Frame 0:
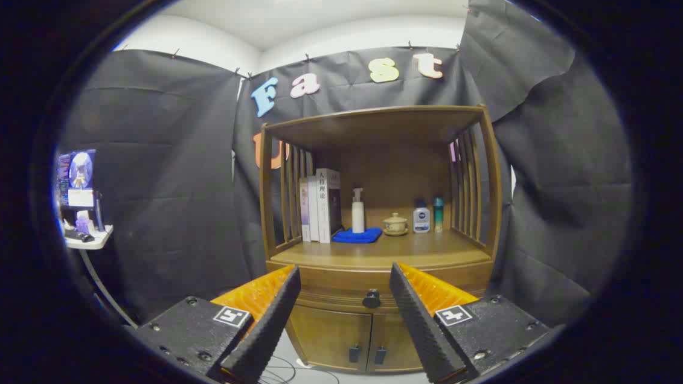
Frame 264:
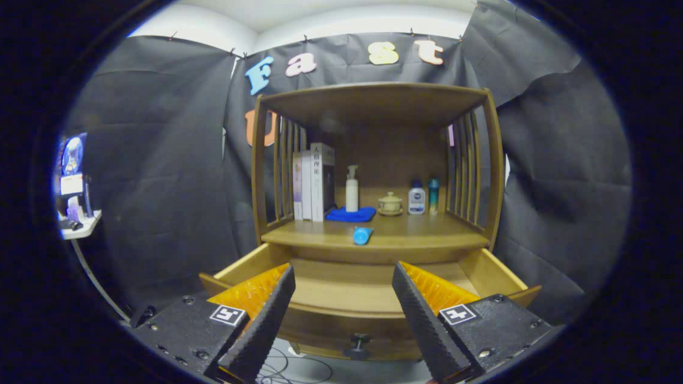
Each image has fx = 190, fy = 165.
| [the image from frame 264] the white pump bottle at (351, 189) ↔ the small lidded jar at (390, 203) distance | 14.2 cm |
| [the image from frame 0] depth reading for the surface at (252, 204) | 119.4 cm |
